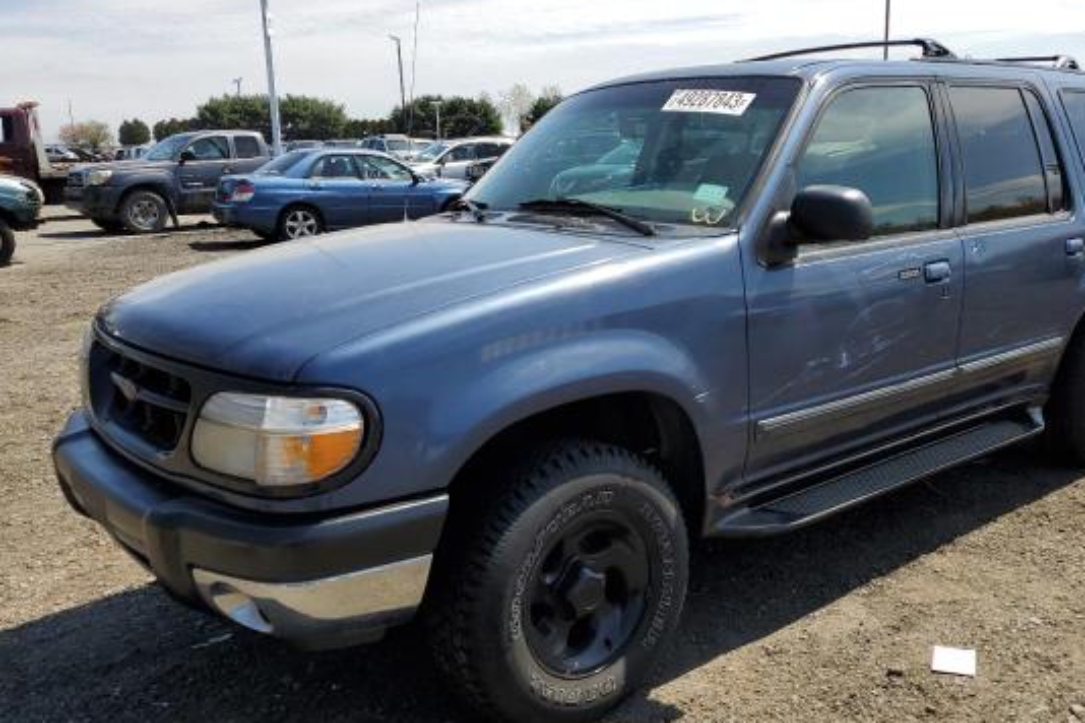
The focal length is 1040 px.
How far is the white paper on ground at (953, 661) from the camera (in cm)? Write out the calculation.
Edges: (930, 658), (976, 664)
Actual size ≈ 14.8 cm
Size in the image = sqrt((976 - 930)^2 + (664 - 658)^2) = 46 px
Distance = focal length * actual size / size in the image = 1040 * 14.8 / 46 = 334.6 cm
